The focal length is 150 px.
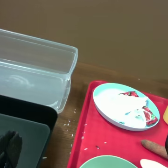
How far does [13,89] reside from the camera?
0.344 metres

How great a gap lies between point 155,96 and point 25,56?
42.5 cm

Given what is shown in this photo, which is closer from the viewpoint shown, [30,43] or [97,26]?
[30,43]

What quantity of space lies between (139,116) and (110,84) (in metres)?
0.132

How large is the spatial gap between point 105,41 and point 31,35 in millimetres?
283

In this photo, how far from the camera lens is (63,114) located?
1.136 ft

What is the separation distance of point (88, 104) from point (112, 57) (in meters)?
0.278

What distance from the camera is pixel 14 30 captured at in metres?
0.585

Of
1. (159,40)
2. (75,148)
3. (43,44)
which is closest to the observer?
(75,148)

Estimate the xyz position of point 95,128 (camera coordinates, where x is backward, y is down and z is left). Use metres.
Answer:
(-0.326, 0.097, -0.025)

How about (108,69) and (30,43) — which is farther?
(108,69)

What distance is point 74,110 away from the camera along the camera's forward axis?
0.366 meters

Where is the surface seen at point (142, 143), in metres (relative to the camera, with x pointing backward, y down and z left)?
(-0.306, 0.124, -0.123)

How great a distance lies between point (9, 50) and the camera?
0.450 m

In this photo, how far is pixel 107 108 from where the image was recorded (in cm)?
37.9

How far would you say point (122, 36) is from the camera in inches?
21.74

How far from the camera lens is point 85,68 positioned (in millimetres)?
572
